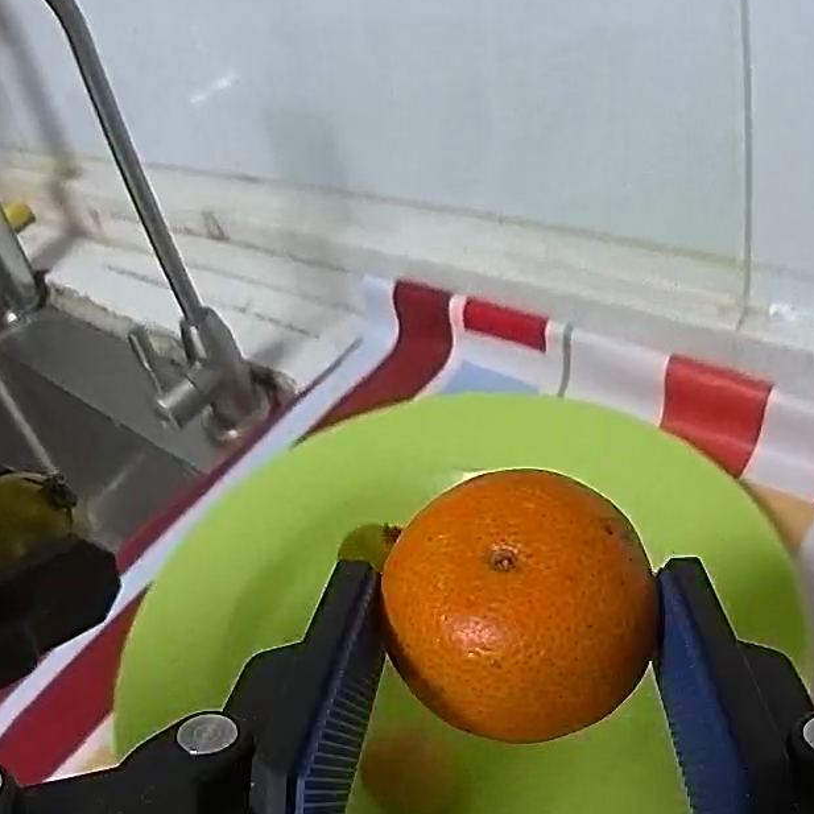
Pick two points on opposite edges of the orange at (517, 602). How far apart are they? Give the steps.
True size ≈ 4.0 cm
Edges: (508, 468), (528, 744)
Size in pixels = √((528 - 508)² + (744 - 468)²) = 277 px
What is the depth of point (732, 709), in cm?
7.9
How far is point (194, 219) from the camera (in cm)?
45.0
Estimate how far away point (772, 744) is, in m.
0.07
